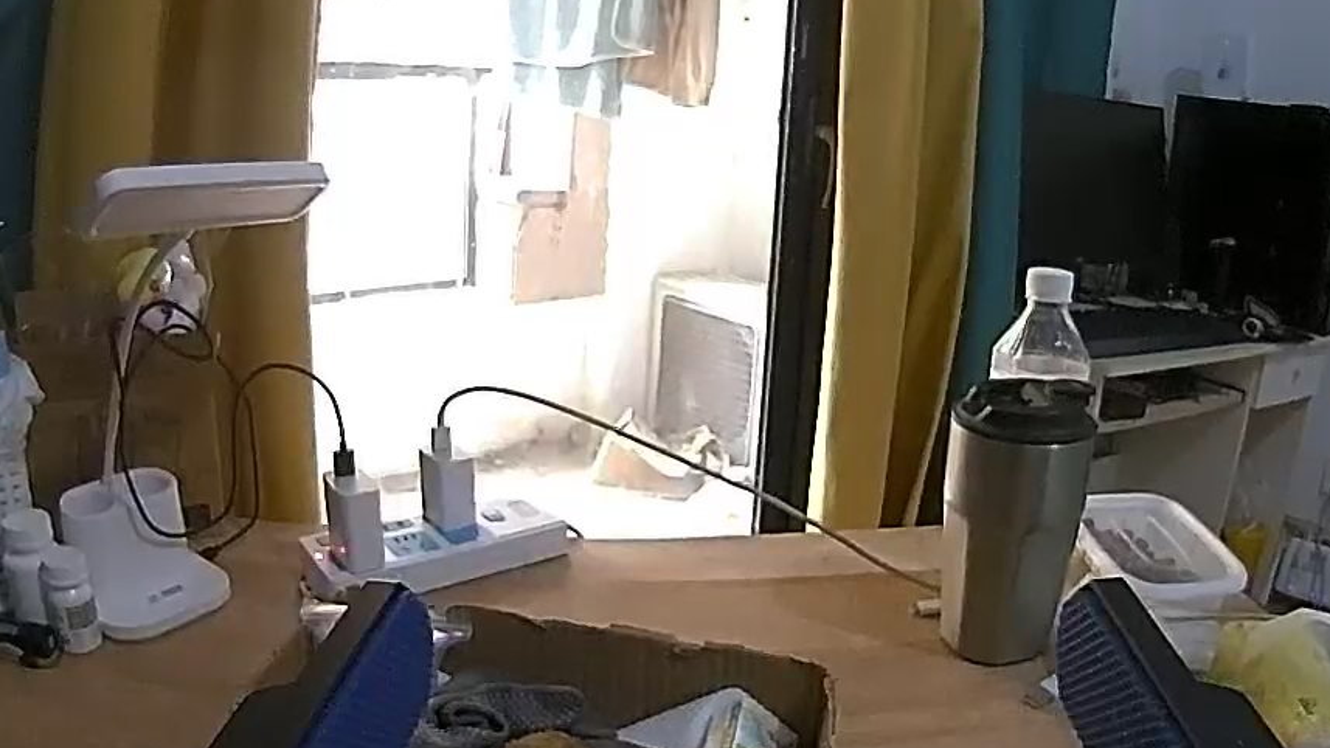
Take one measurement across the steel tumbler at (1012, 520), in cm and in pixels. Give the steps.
Physical size ≈ 7.9 cm
Edges: (944, 514), (1076, 527)
Apparent size = √((1076 − 944)² + (527 − 514)²) = 133 px
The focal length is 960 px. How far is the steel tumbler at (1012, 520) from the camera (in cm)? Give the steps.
Depth = focal length × physical size / apparent size = 960 × 7.9 / 133 = 57.0 cm
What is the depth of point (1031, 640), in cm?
55.2
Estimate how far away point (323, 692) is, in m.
0.091
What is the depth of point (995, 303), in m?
1.315
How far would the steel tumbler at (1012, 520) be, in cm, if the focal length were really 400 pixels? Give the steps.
Depth = focal length × physical size / apparent size = 400 × 7.9 / 133 = 23.8 cm
